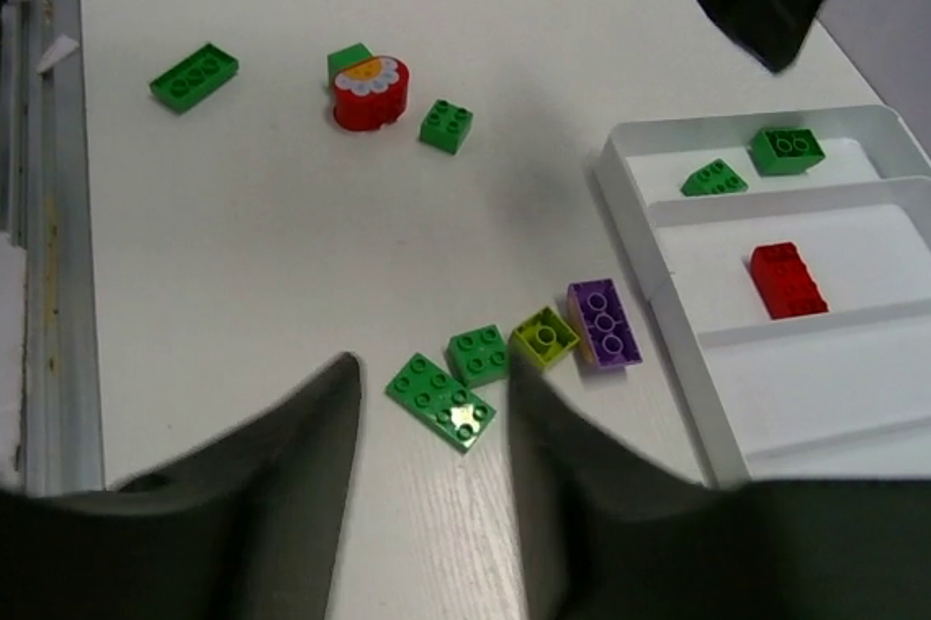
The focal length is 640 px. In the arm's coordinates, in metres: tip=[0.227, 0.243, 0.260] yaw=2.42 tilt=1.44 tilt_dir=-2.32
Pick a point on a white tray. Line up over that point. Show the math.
White tray: pixel (869, 386)
Going straight down, the gripper lands at: (378, 554)
Gap right in the image ≈ 0.337 m
Gap up in the image ≈ 0.118 m
Image right, in the arm's axes = (cos(yaw), sin(yaw)) = (cos(2.42), sin(2.42)) = (-0.751, 0.661)
Image up, in the arm's axes = (-sin(yaw), cos(yaw)) = (-0.661, -0.751)
Move = gap right × image right + gap up × image up = 0.337 × (-0.751, 0.661) + 0.118 × (-0.661, -0.751) = (-0.331, 0.134) m
Goal = tip + move = (0.227, 0.243) + (-0.331, 0.134) = (-0.104, 0.377) m
Distance to move = √((-0.331)² + 0.134²) = 0.357 m
Already lined up (within 0.02 m)? 0.357 ≥ 0.02, so no
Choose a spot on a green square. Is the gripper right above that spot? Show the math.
Green square: pixel (476, 352)
Going straight down, the gripper lands at: (378, 554)
Gap right in the image ≈ 0.053 m
Gap up in the image ≈ 0.118 m
Image right, in the arm's axes = (cos(yaw), sin(yaw)) = (cos(2.42), sin(2.42)) = (-0.751, 0.661)
Image up, in the arm's axes = (-sin(yaw), cos(yaw)) = (-0.661, -0.751)
Move = gap right × image right + gap up × image up = 0.053 × (-0.751, 0.661) + 0.118 × (-0.661, -0.751) = (-0.118, -0.054) m
Goal = tip + move = (0.227, 0.243) + (-0.118, -0.054) = (0.109, 0.189) m
Distance to move = √((-0.118)² + (-0.054)²) = 0.130 m
Lined up (within 0.02 m)? 0.130 ≥ 0.02, so no
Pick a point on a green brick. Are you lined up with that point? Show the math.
Green brick: pixel (436, 398)
Going straight down, the gripper lands at: (378, 554)
Gap right in the image ≈ 0.029 m
Gap up in the image ≈ 0.091 m
Image right, in the arm's axes = (cos(yaw), sin(yaw)) = (cos(2.42), sin(2.42)) = (-0.751, 0.661)
Image up, in the arm's axes = (-sin(yaw), cos(yaw)) = (-0.661, -0.751)
Move = gap right × image right + gap up × image up = 0.029 × (-0.751, 0.661) + 0.091 × (-0.661, -0.751) = (-0.082, -0.049) m
Goal = tip + move = (0.227, 0.243) + (-0.082, -0.049) = (0.145, 0.194) m
Distance to move = √((-0.082)² + (-0.049)²) = 0.096 m
Lined up (within 0.02 m)? 0.096 ≥ 0.02, so no
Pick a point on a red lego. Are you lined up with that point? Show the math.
Red lego: pixel (370, 90)
Going straight down, the gripper lands at: (378, 554)
Gap right in the image ≈ -0.030 m
Gap up in the image ≈ 0.324 m
Image right, in the arm's axes = (cos(yaw), sin(yaw)) = (cos(2.42), sin(2.42)) = (-0.751, 0.661)
Image up, in the arm's axes = (-sin(yaw), cos(yaw)) = (-0.661, -0.751)
Move = gap right × image right + gap up × image up = -0.030 × (-0.751, 0.661) + 0.324 × (-0.661, -0.751) = (-0.192, -0.263) m
Goal = tip + move = (0.227, 0.243) + (-0.192, -0.263) = (0.035, -0.020) m
Distance to move = √((-0.192)² + (-0.263)²) = 0.326 m
Lined up (within 0.02 m)? 0.326 ≥ 0.02, so no
